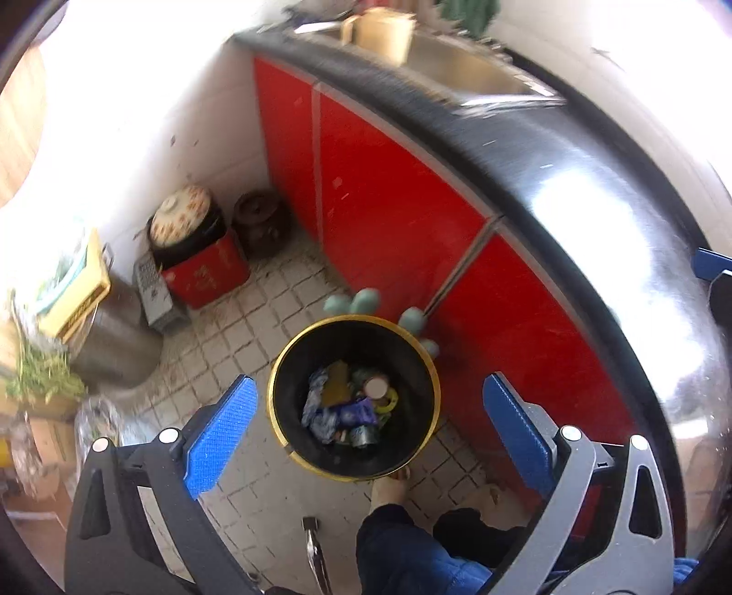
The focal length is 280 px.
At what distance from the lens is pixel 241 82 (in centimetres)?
57.5

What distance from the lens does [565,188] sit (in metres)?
0.216

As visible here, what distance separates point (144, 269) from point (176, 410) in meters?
0.506

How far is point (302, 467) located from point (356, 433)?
1.225 ft

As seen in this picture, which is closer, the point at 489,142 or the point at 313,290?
the point at 489,142

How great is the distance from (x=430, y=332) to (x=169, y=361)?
0.872 meters

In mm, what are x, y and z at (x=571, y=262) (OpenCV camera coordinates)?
(166, -28, 184)

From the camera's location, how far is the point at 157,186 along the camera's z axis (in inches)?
25.96

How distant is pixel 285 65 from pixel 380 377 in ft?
2.217

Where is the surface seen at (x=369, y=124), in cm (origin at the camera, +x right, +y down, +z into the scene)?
(0.4, -24.5, 34.4)

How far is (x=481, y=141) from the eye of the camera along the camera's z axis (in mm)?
226

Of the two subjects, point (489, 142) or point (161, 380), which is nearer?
point (489, 142)

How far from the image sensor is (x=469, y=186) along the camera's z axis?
27.5 cm

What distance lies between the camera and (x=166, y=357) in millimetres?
798

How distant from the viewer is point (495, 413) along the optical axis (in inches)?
3.75

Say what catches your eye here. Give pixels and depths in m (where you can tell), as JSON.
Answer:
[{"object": "patterned lid", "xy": [181, 213], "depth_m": 0.648}, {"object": "metal cylinder", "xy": [115, 339]}, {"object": "trash bin", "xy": [293, 357], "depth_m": 0.414}, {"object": "steel sink", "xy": [471, 69], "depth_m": 0.361}, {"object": "red cabinet fronts", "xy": [389, 197], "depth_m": 0.424}, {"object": "red box", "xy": [206, 270], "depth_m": 0.767}]

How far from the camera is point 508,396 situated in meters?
0.087
